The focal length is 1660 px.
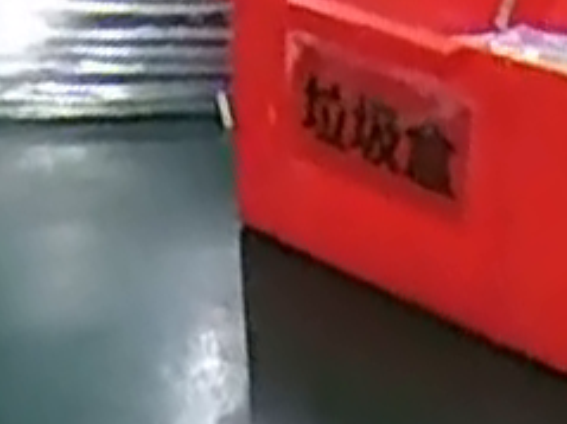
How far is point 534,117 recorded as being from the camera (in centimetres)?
31.9

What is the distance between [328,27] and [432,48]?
1.26 inches

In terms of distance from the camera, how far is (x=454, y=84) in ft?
1.090

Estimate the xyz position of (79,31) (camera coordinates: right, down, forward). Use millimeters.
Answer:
(-57, -51, 467)

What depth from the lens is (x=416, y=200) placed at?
36.1 cm

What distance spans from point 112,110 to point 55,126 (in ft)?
0.055

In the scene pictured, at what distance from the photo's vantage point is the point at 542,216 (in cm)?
32.6

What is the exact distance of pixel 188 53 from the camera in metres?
0.480

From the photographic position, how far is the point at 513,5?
44.8 cm

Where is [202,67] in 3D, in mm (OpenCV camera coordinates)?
(-23, -42, 482)

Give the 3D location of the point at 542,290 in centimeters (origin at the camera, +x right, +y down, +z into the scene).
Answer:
(5.3, 1.6, 33.7)

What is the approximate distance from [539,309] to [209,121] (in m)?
0.167

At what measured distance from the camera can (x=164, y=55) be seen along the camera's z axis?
18.92 inches

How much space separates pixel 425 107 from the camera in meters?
0.345

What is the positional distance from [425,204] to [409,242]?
0.48 inches

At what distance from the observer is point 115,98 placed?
0.482m

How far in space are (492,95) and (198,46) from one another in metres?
0.171
